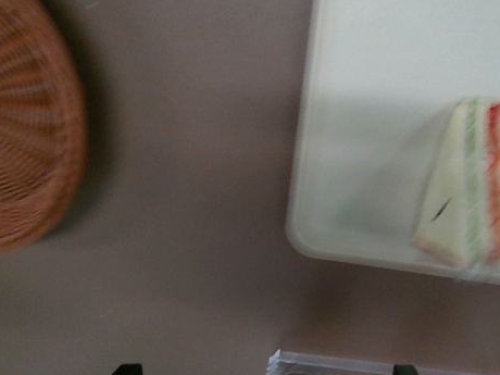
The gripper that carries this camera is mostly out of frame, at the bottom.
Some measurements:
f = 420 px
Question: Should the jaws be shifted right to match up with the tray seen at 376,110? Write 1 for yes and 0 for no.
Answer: 1

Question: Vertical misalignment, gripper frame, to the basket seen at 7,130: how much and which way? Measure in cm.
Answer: up: 10.9

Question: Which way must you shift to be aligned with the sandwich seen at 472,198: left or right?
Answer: right

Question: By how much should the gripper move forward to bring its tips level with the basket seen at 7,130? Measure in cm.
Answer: 25.8

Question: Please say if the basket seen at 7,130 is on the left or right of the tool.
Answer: left

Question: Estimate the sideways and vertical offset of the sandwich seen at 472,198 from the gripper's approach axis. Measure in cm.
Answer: right: 14.1, up: 5.3

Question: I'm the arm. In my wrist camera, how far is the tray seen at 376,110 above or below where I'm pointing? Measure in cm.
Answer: up: 12.5

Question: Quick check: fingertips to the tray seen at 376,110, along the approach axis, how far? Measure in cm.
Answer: 23.3

